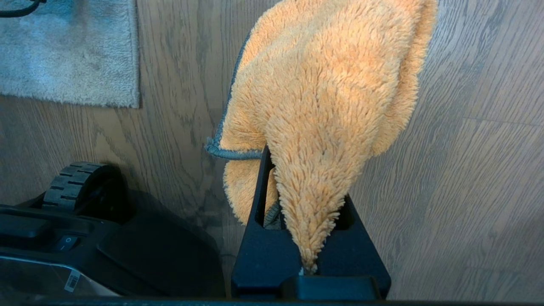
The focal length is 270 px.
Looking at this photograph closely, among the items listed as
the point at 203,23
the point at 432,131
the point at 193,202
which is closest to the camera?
the point at 203,23

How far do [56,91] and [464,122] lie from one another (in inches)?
26.41

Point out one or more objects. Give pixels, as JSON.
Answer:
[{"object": "cloth", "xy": [322, 97]}]

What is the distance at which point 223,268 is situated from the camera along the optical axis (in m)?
0.59

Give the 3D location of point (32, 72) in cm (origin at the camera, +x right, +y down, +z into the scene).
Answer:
(-38.4, -12.6, 43.5)

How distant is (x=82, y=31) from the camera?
0.41 metres

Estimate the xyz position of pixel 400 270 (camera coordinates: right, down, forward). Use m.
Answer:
(0.285, 0.263, 0.593)

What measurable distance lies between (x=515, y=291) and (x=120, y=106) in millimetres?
906

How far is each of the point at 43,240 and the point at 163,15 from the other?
0.35 metres

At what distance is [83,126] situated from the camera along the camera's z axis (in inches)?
19.29

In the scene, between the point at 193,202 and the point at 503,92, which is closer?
the point at 503,92

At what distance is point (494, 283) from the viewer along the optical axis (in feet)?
1.94

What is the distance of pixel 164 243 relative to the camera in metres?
0.47

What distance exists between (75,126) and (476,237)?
2.659ft

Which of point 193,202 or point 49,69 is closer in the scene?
point 49,69

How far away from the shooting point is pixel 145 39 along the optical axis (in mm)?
423

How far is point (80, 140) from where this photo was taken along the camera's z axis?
0.50 m

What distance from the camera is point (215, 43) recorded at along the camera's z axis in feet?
1.38
